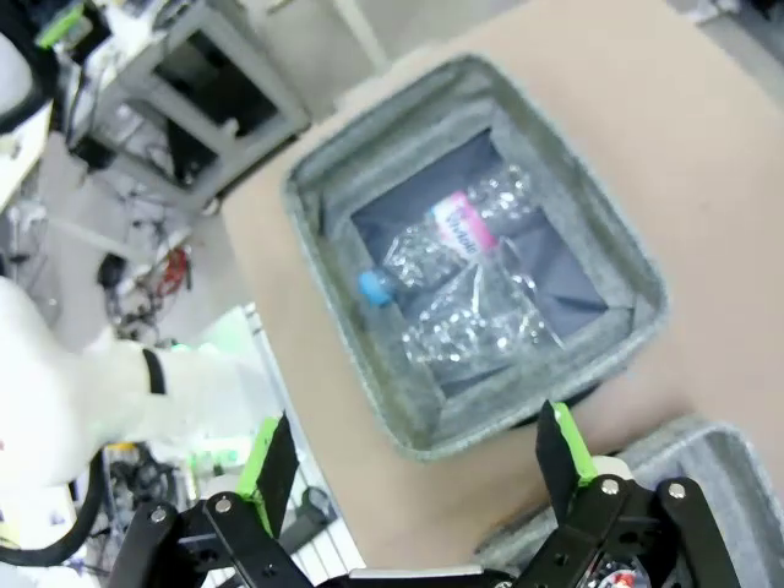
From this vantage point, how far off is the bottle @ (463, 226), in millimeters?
396 mm
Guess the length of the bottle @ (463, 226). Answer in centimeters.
18.3 cm
